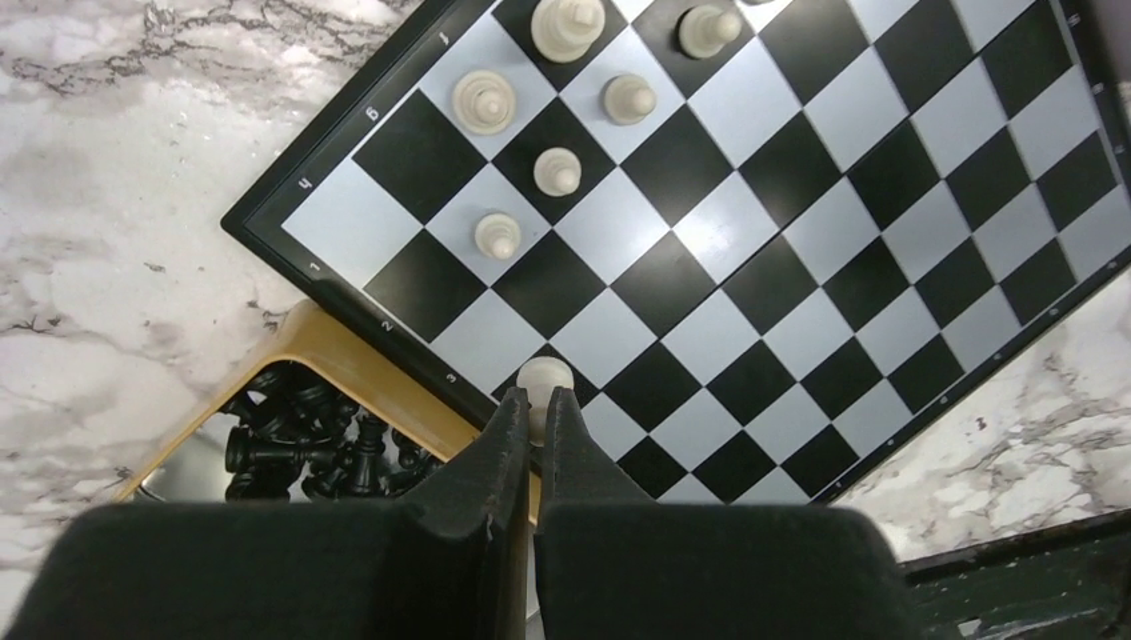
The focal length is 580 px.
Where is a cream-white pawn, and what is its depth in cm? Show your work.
Position in the image: (716, 32)
Endpoints: (679, 31), (740, 31)
Span in pixels = 740 − 679 = 61 px
Actual span ≈ 1.9 cm
Distance = focal length × actual span ÷ span in pixels = 580 × 1.9 ÷ 61 = 18.1 cm
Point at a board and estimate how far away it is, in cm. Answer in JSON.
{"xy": [822, 239], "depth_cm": 23.0}
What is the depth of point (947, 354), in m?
0.27
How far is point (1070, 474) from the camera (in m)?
0.34
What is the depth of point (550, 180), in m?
0.20
